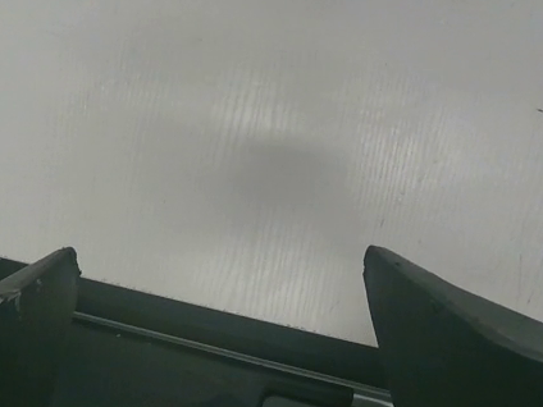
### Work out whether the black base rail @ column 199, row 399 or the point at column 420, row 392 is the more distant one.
black base rail @ column 199, row 399

